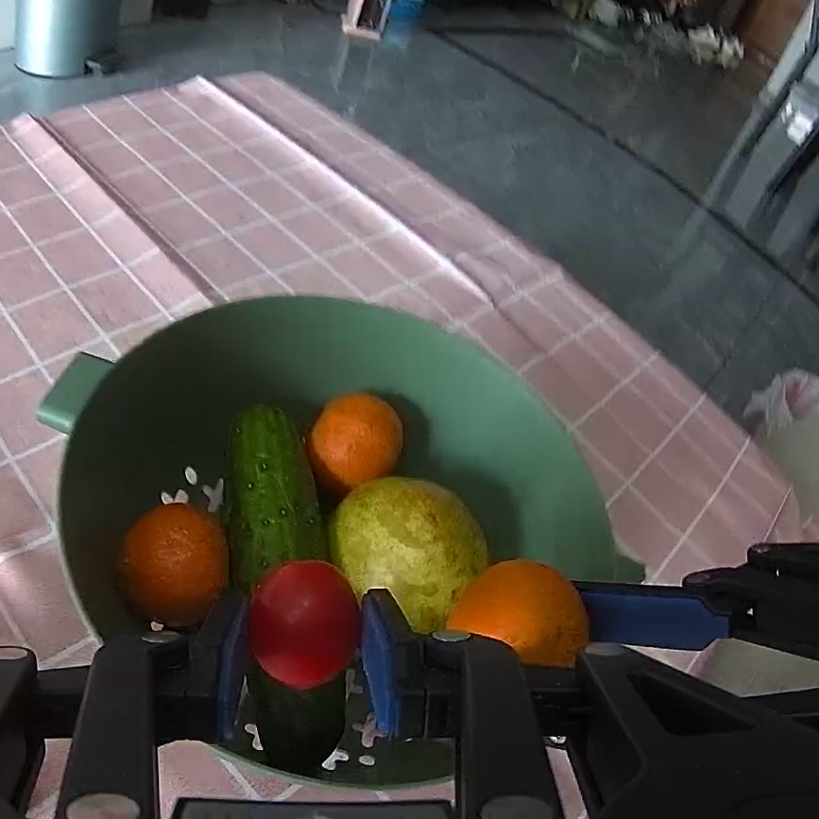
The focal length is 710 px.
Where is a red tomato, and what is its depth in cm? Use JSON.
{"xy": [306, 617], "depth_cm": 14.9}
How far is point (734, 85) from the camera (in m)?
3.435
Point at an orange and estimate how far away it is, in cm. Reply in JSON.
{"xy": [521, 604], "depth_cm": 17.8}
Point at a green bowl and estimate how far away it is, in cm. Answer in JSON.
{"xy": [144, 420], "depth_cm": 26.5}
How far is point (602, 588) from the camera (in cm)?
19.2
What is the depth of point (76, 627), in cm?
26.3
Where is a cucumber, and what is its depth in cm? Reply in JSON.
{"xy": [274, 523], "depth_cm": 25.6}
